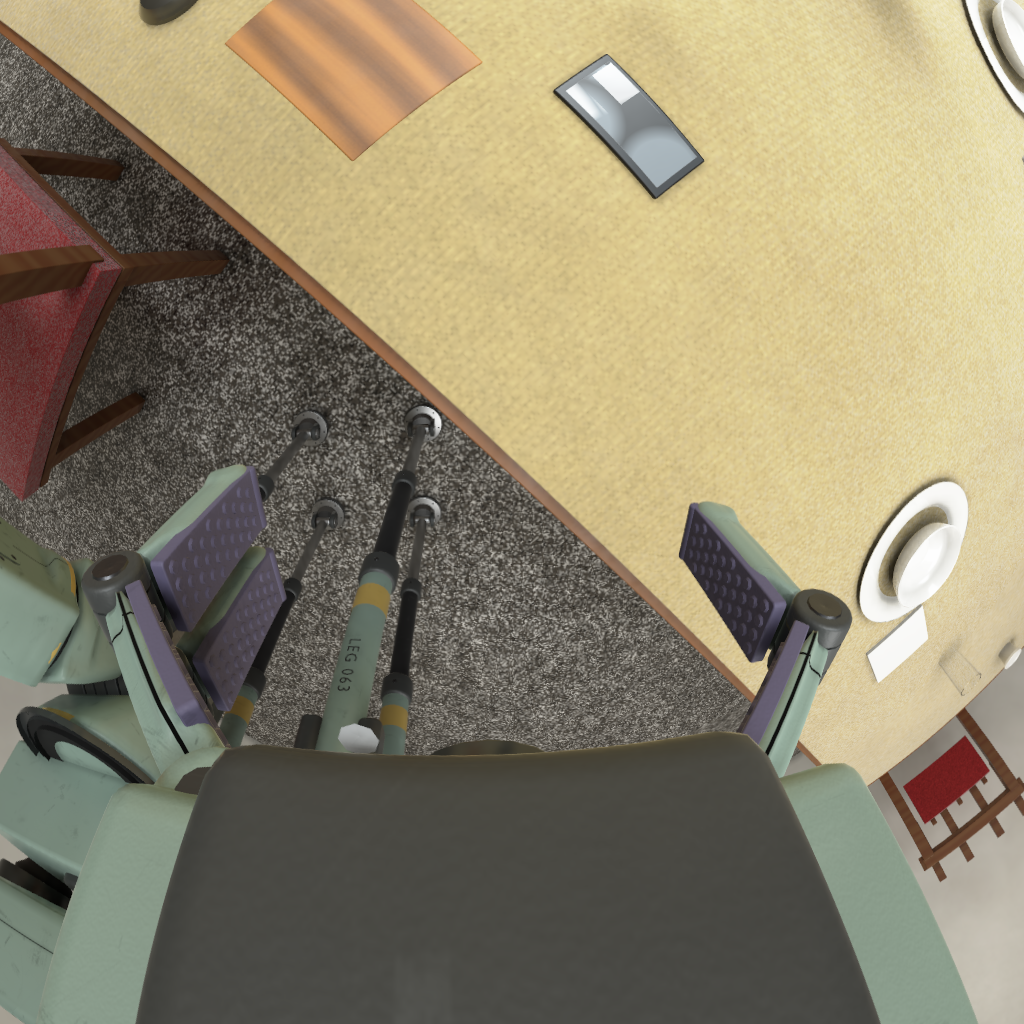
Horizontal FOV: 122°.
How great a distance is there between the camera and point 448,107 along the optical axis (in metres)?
0.29

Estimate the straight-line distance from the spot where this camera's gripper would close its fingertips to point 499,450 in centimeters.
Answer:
32.9

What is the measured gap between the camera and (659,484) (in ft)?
1.56

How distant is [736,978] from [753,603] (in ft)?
0.32

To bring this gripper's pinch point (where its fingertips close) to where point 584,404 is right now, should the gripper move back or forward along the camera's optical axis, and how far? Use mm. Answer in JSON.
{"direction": "forward", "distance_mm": 298}

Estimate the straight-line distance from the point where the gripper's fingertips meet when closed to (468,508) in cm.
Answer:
119.1

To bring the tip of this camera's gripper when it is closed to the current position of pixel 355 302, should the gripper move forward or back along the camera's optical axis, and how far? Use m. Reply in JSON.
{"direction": "forward", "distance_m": 0.236}

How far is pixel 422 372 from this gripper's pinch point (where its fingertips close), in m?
0.31

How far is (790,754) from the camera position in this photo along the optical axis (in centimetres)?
6.2

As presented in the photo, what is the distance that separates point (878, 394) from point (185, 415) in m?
1.50

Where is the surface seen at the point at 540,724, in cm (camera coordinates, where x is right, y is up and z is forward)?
(11.5, -85.6, 181.2)

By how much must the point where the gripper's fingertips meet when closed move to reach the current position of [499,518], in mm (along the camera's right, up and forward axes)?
(-25, -12, 1209)

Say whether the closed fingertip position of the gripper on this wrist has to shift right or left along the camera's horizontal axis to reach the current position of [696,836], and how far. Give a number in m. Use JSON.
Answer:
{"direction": "right", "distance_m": 0.018}

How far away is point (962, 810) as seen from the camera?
1296 mm

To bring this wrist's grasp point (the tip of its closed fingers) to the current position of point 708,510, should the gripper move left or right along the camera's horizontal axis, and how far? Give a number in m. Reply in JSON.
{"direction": "right", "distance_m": 0.064}

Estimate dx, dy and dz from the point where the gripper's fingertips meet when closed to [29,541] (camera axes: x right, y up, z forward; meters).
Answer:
(-0.303, -0.013, 0.068)

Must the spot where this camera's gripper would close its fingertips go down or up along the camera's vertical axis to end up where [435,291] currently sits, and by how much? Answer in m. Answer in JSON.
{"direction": "up", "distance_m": 0.190}

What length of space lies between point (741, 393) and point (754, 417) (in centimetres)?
3.2

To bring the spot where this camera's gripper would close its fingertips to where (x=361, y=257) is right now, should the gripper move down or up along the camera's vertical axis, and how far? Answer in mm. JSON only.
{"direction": "up", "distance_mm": 218}

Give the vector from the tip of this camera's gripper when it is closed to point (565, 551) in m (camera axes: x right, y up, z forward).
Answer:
(0.167, -0.111, 1.280)
